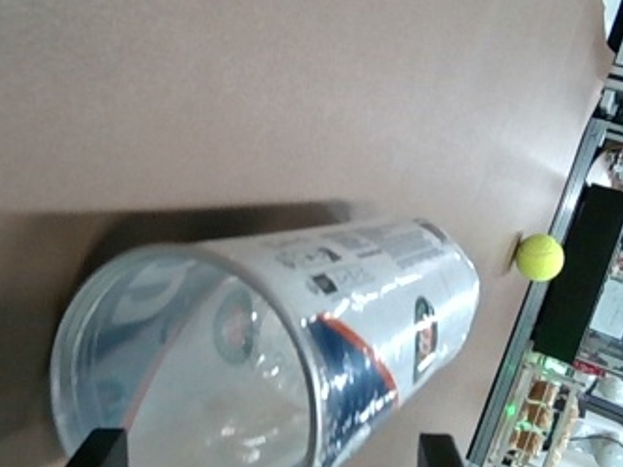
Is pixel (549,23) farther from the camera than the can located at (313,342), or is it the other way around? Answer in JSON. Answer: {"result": "pixel (549,23)"}
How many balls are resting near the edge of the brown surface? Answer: There is one ball near the edge.
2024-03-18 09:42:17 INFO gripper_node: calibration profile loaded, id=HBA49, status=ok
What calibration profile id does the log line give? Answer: HBA49
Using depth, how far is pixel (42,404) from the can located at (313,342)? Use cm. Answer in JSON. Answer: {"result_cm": 7.7}
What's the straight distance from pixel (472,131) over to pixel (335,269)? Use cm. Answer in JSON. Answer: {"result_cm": 36.0}
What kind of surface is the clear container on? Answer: A plain, flat brownish surface
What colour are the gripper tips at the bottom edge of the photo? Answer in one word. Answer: Black
